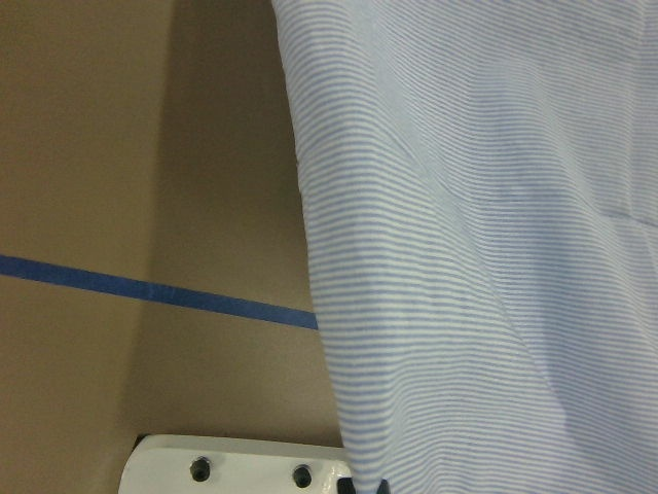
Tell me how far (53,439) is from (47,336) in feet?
0.174

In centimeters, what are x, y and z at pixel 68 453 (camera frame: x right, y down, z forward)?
(-13.0, 10.1, 23.7)

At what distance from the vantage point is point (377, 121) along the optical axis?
16.9 cm

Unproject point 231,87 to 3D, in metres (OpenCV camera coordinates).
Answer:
(-0.048, -0.080, 0.236)

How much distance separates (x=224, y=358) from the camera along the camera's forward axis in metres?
0.251

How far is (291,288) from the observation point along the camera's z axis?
258mm

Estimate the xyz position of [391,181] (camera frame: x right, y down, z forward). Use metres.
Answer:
(0.023, -0.025, 0.176)

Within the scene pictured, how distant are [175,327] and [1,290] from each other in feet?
0.260

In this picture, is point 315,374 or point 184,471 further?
point 315,374

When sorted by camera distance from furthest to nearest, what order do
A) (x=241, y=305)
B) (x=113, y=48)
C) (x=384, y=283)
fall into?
(x=241, y=305)
(x=113, y=48)
(x=384, y=283)

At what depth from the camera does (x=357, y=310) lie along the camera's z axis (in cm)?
15.4

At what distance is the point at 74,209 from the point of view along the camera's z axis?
0.745ft

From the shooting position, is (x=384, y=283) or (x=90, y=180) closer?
(x=384, y=283)

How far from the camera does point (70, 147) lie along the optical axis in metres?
0.223

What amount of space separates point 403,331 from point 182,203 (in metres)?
0.133

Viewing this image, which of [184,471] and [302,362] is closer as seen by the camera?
[184,471]

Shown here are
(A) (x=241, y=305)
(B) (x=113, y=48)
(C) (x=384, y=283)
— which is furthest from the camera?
(A) (x=241, y=305)

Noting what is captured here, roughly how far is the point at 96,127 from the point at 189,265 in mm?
78

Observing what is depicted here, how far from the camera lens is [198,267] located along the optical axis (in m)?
0.245

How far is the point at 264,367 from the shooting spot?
25.8 cm

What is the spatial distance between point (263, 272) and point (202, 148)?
0.070 metres

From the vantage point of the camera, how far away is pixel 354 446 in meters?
0.143

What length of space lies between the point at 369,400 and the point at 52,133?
0.187 m
